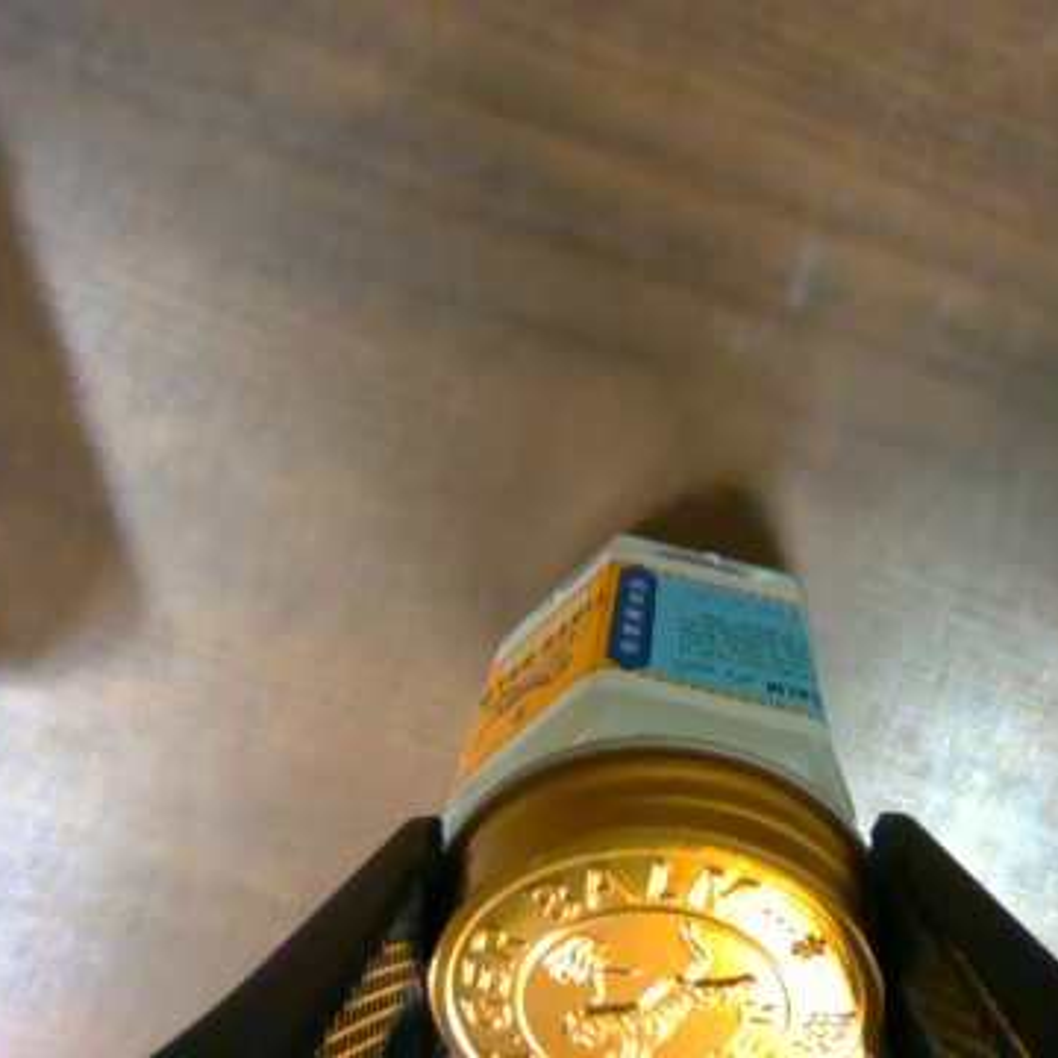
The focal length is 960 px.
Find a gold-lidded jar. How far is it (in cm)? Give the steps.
Pixel: (650, 936)
Edge pixels: (459, 902), (856, 902)
Apparent size = 856 - 459 = 397 px
Physical size ~ 3.1 cm
Depth = focal length * physical size / apparent size = 960 * 3.1 / 397 = 7.5 cm
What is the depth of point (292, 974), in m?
0.064
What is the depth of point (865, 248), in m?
0.103
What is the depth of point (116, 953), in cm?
16.0
